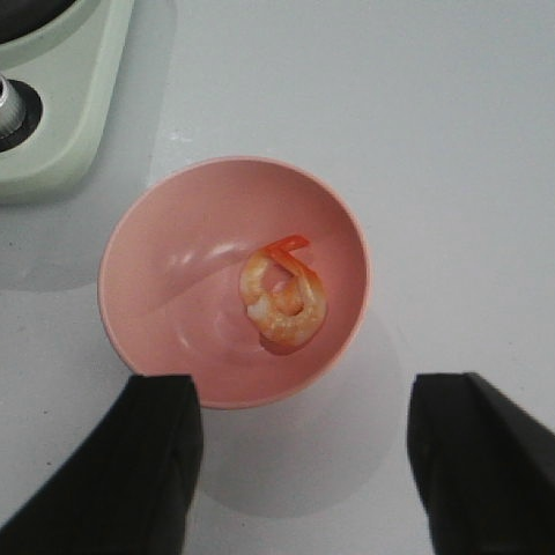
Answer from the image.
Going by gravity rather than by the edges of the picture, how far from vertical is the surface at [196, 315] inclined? 76°.
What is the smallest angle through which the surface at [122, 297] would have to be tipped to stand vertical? 25°.
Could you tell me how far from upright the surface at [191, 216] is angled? 30°.
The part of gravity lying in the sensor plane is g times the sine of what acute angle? 23°.
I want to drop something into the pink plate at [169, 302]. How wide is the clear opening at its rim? 13 centimeters.
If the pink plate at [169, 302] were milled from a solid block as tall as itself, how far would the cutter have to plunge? 5 centimeters.
